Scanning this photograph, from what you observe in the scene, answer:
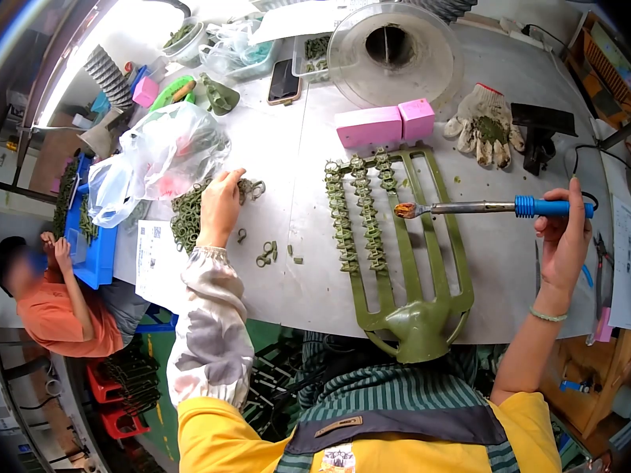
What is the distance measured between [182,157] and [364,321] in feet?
1.642

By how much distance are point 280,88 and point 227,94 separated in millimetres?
191

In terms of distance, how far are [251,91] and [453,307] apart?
2.064 feet

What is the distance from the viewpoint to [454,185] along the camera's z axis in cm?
35.8

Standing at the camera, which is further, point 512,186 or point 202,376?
point 512,186

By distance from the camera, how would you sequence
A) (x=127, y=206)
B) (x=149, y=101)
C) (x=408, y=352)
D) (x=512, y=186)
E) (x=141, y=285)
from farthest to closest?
(x=149, y=101), (x=141, y=285), (x=127, y=206), (x=512, y=186), (x=408, y=352)

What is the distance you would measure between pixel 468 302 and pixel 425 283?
0.251 ft

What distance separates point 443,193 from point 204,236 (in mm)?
389

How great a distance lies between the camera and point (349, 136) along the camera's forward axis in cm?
38.6

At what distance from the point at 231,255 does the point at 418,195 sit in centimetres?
36.2

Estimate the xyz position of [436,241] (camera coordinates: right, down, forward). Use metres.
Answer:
(0.180, 0.007, 0.331)

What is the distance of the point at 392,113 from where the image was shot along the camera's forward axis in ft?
1.106

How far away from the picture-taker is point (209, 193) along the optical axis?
37.3 cm

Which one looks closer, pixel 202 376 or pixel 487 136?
pixel 202 376

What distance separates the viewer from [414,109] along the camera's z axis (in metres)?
0.328

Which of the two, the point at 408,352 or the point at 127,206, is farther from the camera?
the point at 127,206

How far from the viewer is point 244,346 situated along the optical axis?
0.336m

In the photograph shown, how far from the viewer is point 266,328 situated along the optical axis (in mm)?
1243

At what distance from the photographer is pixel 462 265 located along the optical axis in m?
0.308

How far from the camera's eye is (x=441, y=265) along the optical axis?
1.044 feet

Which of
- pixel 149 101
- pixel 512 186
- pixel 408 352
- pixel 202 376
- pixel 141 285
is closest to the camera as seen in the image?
pixel 202 376

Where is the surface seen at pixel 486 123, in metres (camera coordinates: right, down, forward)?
(0.328, -0.223, 0.346)

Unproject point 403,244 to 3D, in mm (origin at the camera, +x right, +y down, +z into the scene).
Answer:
(130, 11, 344)
